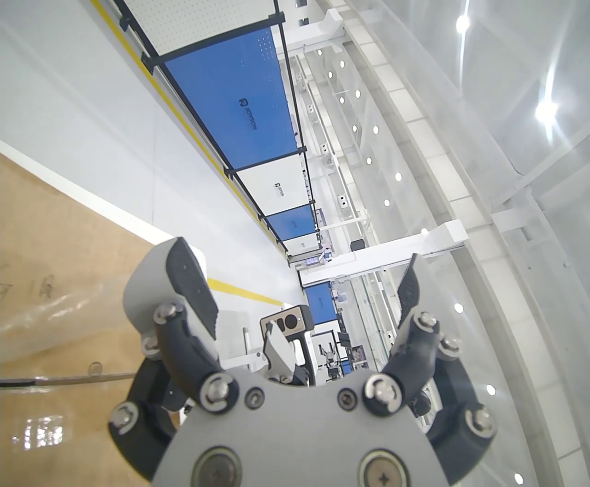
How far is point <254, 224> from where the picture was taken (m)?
3.768
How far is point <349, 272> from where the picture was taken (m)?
6.172
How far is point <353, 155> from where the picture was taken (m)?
7.430
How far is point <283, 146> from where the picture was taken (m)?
2.820
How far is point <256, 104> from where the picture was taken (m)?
2.236
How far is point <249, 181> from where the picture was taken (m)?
3.294
